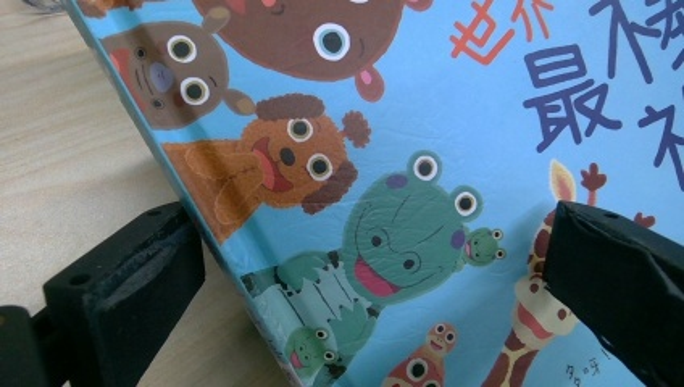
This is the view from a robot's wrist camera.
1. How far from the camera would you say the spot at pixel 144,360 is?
6.5 centimetres.
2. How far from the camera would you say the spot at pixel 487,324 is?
8.5 centimetres.
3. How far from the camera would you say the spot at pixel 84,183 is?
12.7 centimetres.
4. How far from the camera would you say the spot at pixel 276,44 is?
7.3 centimetres.
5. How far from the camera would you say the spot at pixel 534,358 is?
8.8 centimetres.
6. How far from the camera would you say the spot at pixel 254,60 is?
7.2 centimetres.
